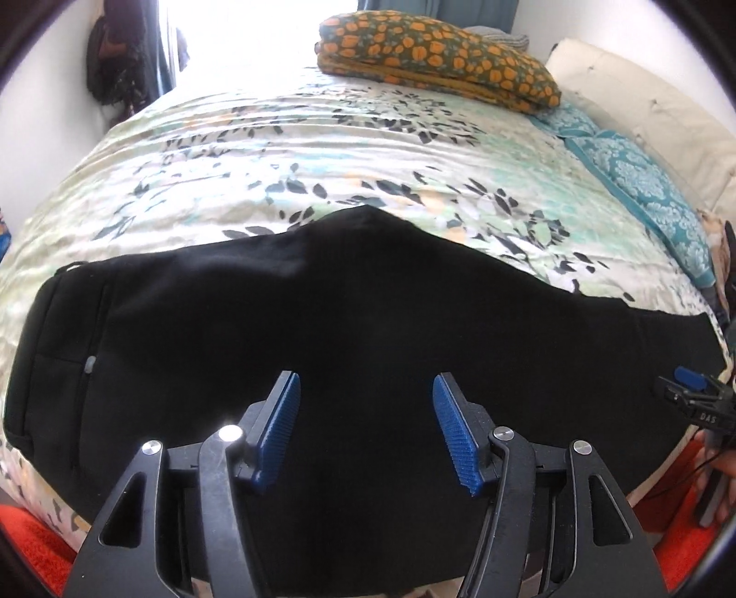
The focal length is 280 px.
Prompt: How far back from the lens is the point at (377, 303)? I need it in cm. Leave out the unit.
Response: 18.3

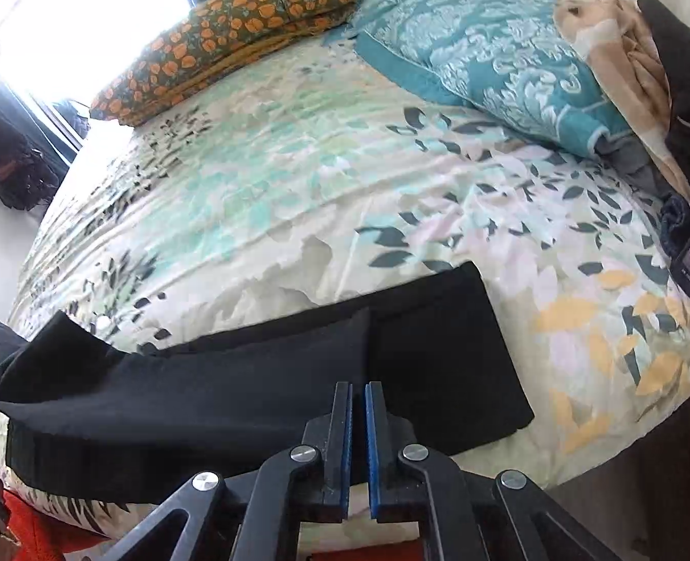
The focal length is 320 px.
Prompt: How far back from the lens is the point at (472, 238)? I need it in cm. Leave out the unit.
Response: 25.5

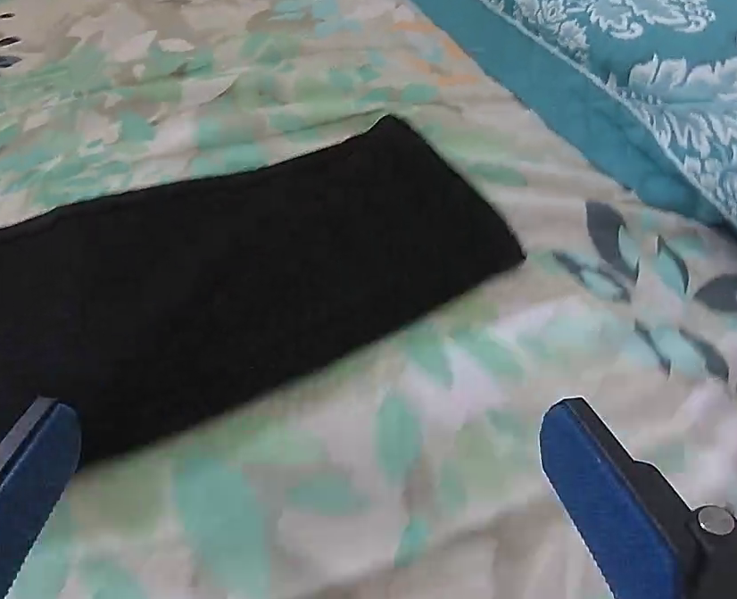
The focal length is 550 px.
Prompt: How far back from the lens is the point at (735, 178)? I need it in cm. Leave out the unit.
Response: 25.5

